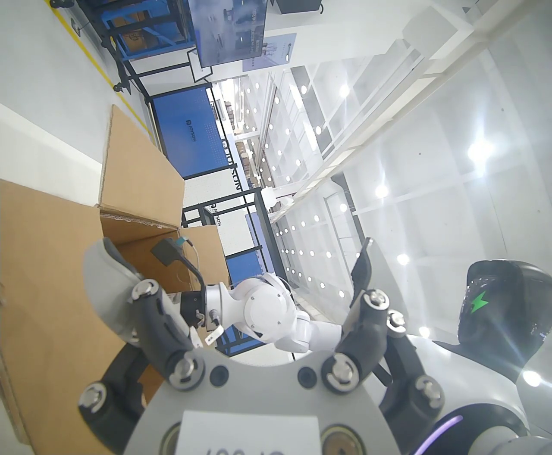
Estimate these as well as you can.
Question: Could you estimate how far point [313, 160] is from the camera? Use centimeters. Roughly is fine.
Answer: Estimated at 563 centimeters.

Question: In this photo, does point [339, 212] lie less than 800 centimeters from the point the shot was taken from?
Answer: yes

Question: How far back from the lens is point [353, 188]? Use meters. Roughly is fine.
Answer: Looks like 5.49 meters.

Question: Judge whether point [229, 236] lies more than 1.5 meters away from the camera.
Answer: yes

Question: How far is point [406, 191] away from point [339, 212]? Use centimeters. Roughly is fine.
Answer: It's about 189 centimeters.

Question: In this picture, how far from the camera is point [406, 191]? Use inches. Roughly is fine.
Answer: I'd say 172 inches.

